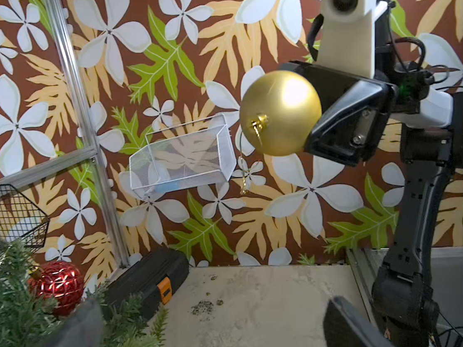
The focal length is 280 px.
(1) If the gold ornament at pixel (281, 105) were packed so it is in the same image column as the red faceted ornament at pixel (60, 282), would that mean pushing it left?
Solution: Yes.
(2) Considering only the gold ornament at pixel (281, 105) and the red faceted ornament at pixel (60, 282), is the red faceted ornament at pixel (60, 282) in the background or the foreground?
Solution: The background.
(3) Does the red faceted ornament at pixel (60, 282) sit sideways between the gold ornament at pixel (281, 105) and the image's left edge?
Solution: Yes.
